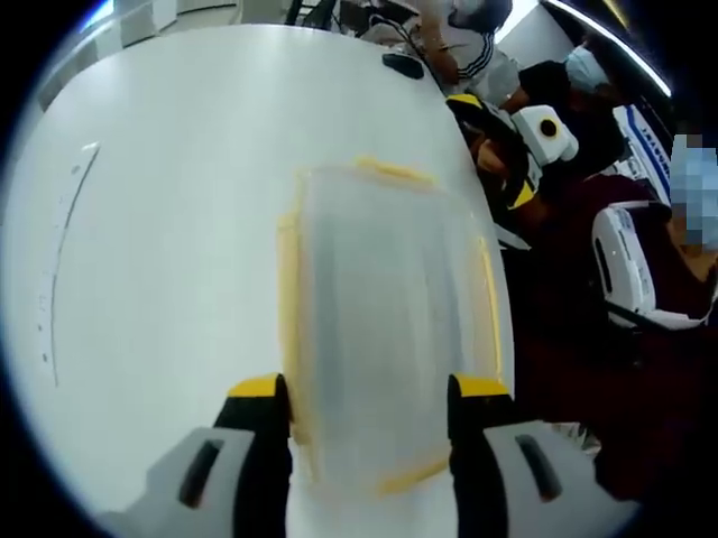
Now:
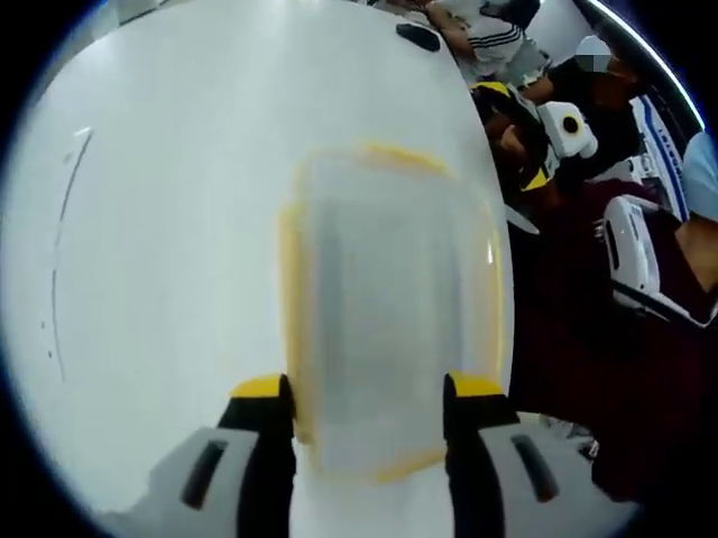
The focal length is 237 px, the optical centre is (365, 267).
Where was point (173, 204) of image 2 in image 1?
[178, 210]
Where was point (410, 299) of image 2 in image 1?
[404, 305]
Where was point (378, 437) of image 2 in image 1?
[379, 447]
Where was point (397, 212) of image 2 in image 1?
[389, 223]
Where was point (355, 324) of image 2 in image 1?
[351, 328]
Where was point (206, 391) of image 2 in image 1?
[201, 394]
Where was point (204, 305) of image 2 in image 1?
[203, 306]
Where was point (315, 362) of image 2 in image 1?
[312, 366]
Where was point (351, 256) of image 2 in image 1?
[346, 262]
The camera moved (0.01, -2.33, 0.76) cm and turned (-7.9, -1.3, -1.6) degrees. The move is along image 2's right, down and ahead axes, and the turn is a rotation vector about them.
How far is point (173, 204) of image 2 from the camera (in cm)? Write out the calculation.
Same point in image 1: (178, 210)
Lens distortion: too large to triangulate
Depth by eye ≈ 14.5 cm
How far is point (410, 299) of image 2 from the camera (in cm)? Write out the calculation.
Same point in image 1: (404, 305)
Lens distortion: small
Corrected for the turn = (404, 305) rotated by (7.9, 1.3, 1.6) degrees = (408, 273)
Disparity in y = 273 − 299 = -26 px
Pixels from centre = 273 − 267 = 6 px
Depth = (focal length × move down − pixels from centre × move ahead) / disparity = (237 × (-2.33) − 6 × 0.76) / (-26) = (-552.21 − 4.56) / (-26) = -556.77 / (-26) = 21.4 cm
